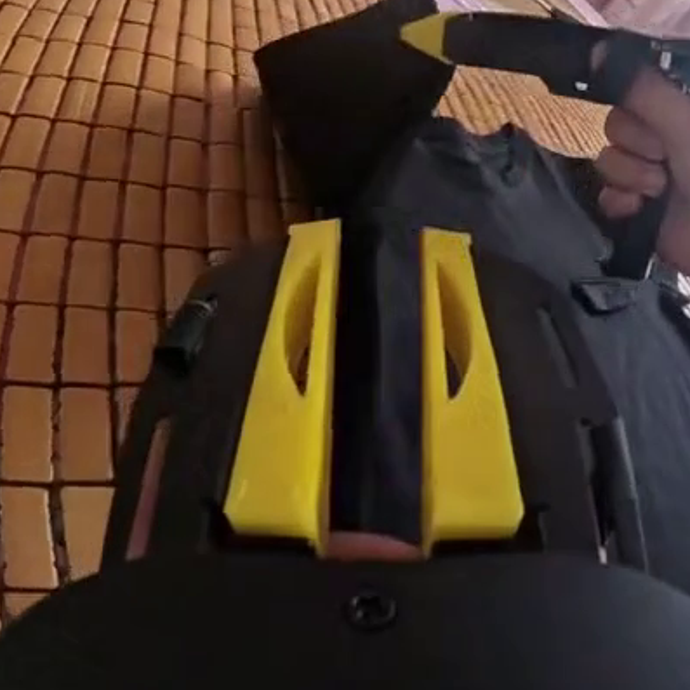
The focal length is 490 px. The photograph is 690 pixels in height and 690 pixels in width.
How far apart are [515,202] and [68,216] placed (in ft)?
1.175

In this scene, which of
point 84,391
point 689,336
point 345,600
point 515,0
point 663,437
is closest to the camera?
point 345,600

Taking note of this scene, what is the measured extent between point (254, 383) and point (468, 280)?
48 millimetres

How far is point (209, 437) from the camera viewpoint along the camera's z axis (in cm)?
7.8

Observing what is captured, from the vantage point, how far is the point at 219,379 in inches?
3.34

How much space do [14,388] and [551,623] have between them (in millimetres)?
201

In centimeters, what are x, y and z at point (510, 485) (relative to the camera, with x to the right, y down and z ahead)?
(2.4, 2.1, 6.9)

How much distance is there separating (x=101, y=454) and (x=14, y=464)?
1.38 inches

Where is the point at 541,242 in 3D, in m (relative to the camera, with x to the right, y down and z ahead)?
(0.172, -0.085, 0.401)

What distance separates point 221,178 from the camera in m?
0.274

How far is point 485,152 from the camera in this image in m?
0.431

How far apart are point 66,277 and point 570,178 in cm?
49.5

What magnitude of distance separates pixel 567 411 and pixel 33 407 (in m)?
0.191

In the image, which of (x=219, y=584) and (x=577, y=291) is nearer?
(x=219, y=584)

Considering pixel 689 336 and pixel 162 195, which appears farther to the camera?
pixel 689 336

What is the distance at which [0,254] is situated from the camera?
197 millimetres

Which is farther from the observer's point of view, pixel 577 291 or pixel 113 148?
pixel 577 291

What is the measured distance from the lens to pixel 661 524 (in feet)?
0.995

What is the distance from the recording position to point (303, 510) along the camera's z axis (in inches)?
2.73

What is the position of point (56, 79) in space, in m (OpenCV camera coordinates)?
(-0.186, -0.153, 0.245)

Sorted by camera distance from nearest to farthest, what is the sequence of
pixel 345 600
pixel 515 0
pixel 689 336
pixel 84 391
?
pixel 345 600, pixel 84 391, pixel 689 336, pixel 515 0

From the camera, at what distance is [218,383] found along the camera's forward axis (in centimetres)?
8.4

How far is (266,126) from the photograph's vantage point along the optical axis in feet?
1.022
